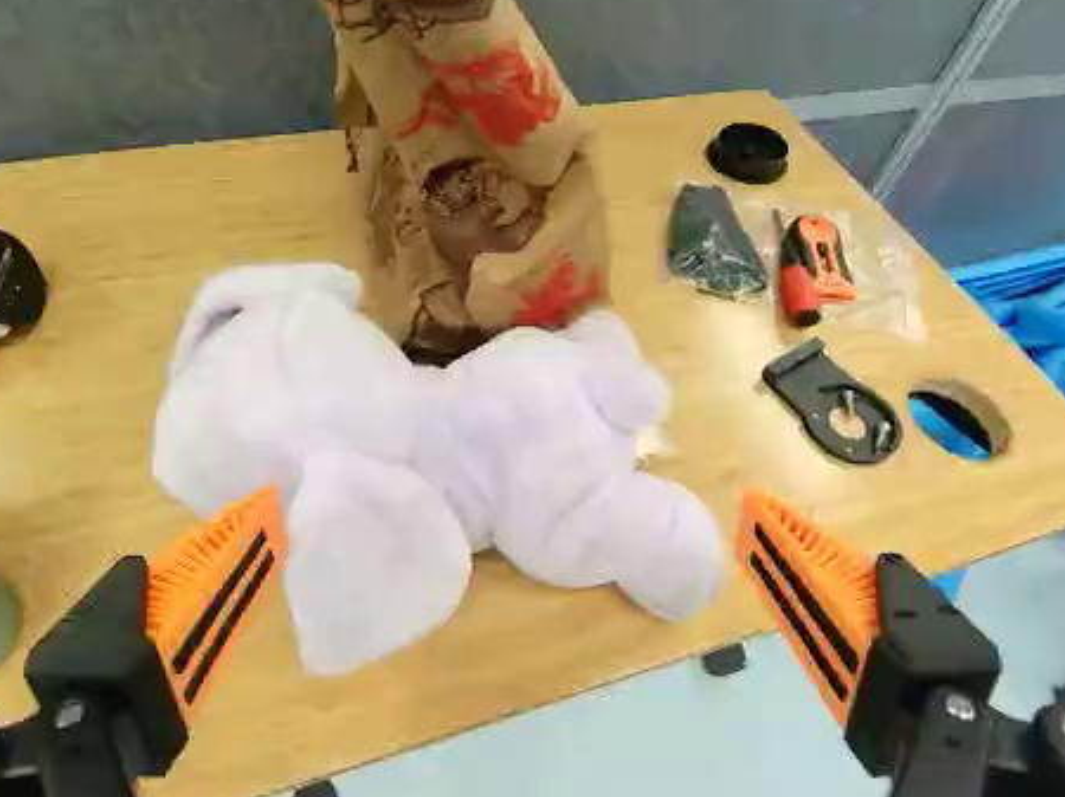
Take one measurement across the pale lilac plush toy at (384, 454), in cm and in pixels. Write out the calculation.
True size ≈ 24.8 cm
Edge pixels: (169, 489), (664, 410)
Size in the image = √((664 - 169)² + (489 - 410)²) = 501 px
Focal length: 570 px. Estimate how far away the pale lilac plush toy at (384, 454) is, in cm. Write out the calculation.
Depth = focal length · true size / size in the image = 570 · 24.8 / 501 = 28.2 cm
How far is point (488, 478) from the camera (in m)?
0.296
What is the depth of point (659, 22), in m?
0.681
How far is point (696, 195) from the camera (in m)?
0.591
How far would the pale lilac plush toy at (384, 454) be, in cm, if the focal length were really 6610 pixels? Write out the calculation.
Depth = focal length · true size / size in the image = 6610 · 24.8 / 501 = 327.2 cm
